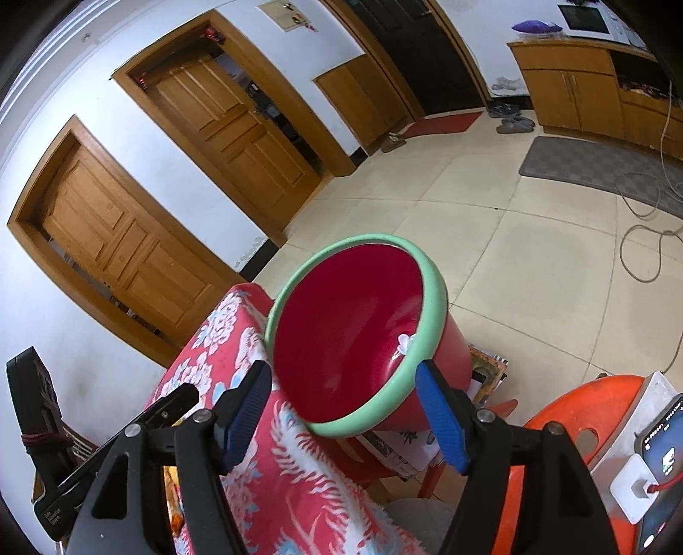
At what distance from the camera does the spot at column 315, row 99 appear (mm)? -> About 1705 mm.
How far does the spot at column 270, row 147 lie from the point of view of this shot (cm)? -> Roughly 202.3 cm from the viewpoint.
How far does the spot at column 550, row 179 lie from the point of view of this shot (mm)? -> 818 mm from the camera.
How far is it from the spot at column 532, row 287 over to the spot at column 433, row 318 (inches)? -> It's about 27.4 in.
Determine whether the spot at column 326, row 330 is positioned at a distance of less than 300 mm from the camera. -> nope
